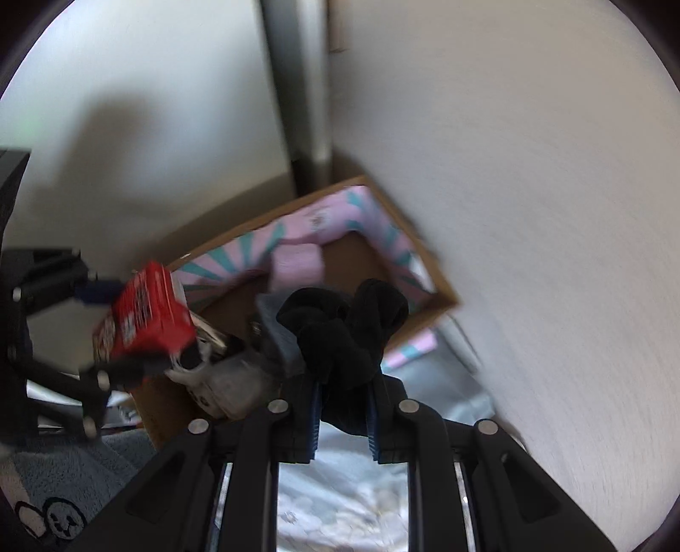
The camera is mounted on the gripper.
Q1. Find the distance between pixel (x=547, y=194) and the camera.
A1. 10 centimetres

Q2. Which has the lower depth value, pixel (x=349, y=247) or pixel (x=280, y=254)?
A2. pixel (x=280, y=254)

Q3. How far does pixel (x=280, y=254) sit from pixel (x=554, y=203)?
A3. 24 centimetres

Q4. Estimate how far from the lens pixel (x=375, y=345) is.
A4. 11 centimetres

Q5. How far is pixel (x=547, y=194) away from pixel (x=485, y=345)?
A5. 17 centimetres

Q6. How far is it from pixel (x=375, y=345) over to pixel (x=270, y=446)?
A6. 6 centimetres

